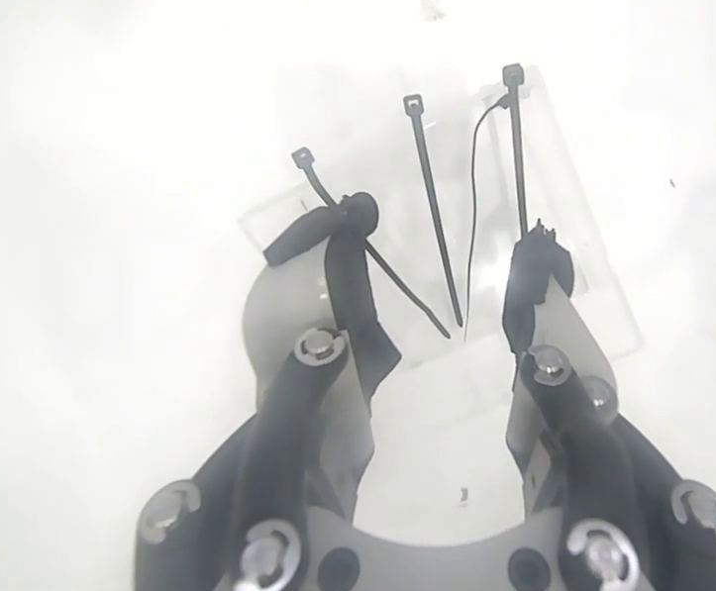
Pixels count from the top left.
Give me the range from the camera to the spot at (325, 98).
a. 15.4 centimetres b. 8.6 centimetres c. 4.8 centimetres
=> a. 15.4 centimetres
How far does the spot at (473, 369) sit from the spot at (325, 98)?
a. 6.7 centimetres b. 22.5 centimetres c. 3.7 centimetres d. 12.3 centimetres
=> d. 12.3 centimetres
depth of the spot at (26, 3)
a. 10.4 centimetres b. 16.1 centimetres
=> b. 16.1 centimetres
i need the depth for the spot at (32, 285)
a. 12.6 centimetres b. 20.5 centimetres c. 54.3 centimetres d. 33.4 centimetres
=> b. 20.5 centimetres
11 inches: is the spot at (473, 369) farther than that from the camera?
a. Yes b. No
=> b. No
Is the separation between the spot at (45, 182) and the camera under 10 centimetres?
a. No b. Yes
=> a. No
